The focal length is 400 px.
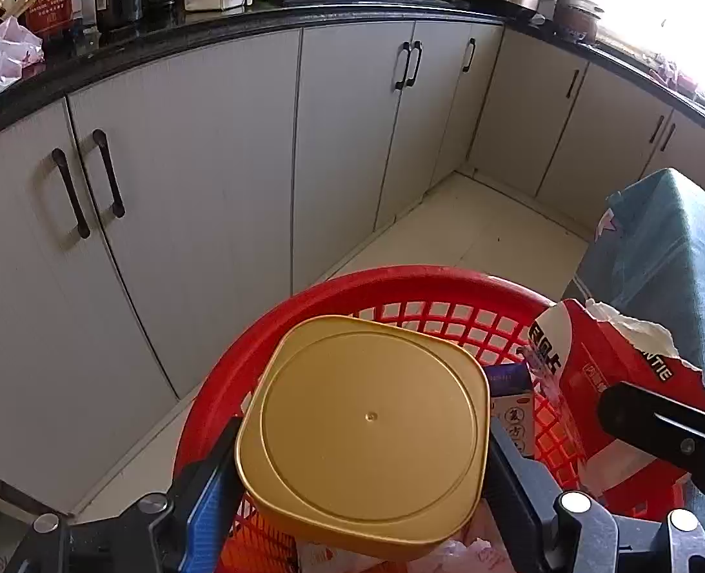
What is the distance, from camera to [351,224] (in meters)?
1.11

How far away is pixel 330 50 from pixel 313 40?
57mm

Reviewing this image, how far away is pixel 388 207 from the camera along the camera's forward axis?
4.186ft

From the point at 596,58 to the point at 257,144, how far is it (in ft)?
4.39

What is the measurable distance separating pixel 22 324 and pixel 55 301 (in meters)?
0.06

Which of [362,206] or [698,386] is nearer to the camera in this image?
[698,386]

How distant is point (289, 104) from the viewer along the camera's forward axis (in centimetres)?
63.6

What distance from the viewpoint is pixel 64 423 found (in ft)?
1.68

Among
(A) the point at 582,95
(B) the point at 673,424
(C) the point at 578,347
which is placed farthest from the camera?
(A) the point at 582,95

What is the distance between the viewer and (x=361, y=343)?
0.367ft

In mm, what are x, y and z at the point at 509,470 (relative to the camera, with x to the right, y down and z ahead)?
(38, 44, 83)

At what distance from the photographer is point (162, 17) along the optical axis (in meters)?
0.41

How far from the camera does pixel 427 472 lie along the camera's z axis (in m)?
0.09

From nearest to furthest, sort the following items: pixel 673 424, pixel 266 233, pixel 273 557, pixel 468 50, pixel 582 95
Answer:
pixel 673 424
pixel 273 557
pixel 266 233
pixel 468 50
pixel 582 95

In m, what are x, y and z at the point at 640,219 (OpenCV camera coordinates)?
(0.428, -0.111, 0.473)

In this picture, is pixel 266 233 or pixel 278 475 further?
pixel 266 233

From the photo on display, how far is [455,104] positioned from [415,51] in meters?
0.46

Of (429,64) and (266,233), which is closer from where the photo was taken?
(266,233)

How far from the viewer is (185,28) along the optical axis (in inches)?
15.09

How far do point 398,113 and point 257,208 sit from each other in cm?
49.8

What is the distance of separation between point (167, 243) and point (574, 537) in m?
0.62

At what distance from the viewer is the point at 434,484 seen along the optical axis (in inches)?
3.36

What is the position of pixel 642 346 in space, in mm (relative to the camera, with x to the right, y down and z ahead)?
(104, 19, 114)
